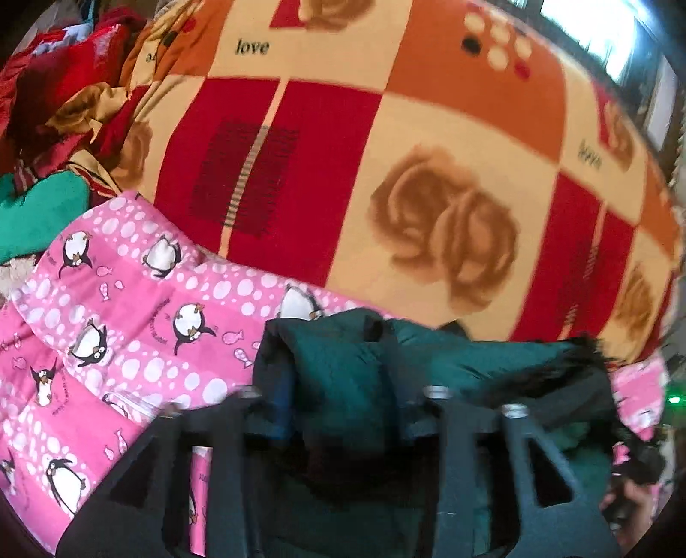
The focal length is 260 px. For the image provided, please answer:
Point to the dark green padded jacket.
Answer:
[450,365]

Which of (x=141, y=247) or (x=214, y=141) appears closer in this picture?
(x=141, y=247)

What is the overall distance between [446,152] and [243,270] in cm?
27.1

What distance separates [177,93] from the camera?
10.46 inches

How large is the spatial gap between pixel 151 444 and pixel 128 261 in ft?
0.88

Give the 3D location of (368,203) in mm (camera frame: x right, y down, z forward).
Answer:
(32, -87, 287)

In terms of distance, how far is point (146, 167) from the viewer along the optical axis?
0.28 m

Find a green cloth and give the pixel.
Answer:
(39, 210)

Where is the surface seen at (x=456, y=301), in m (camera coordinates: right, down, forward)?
(0.143, 0.025, 0.303)

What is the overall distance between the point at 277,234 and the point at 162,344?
17.6cm

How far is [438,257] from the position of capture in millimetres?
293

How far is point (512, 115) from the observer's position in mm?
234

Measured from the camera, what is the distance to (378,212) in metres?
0.29

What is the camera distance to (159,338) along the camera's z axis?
0.20 metres

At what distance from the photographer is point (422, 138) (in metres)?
0.26

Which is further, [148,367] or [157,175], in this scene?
[157,175]

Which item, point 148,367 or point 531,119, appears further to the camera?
point 531,119

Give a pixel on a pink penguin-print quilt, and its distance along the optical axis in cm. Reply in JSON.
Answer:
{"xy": [129, 326], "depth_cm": 19.5}

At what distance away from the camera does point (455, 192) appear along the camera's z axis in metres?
0.27

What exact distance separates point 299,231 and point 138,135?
1.022 feet
